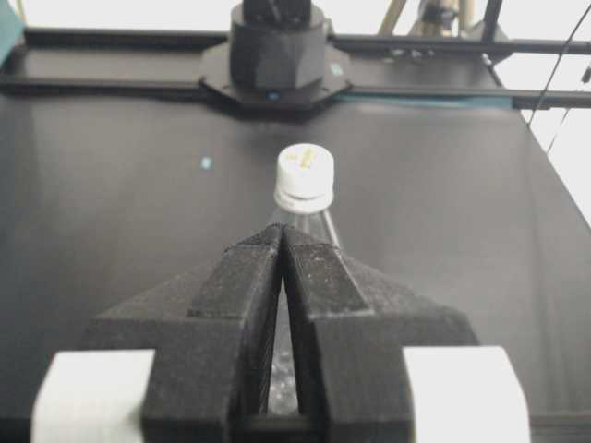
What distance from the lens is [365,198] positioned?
0.597 metres

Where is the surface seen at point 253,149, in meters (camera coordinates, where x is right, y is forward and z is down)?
(-0.035, 0.668, -0.078)

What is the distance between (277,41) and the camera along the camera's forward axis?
2.241 feet

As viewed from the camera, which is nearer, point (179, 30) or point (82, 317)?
point (82, 317)

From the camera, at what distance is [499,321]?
0.471 meters

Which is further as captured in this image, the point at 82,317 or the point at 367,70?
the point at 367,70

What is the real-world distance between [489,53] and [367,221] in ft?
1.519

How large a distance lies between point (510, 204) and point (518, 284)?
121mm

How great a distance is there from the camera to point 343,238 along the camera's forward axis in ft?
1.787

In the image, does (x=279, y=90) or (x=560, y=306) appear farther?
(x=279, y=90)

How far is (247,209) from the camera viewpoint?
0.578 m

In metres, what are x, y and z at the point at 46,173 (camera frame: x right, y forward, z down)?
(-0.253, 0.623, -0.047)

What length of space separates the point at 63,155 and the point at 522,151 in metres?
0.523

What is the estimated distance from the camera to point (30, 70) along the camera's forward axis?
2.580 ft

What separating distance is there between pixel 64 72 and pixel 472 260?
0.577 m

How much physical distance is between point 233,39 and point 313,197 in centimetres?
47.9

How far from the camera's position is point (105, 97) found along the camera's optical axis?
2.506ft

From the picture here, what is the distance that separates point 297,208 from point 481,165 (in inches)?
16.71

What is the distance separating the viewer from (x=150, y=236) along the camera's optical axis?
544 mm

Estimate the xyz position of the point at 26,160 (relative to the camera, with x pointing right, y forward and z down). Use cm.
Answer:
(-28.3, 64.2, -6.3)

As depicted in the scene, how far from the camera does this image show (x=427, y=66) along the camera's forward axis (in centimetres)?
83.9
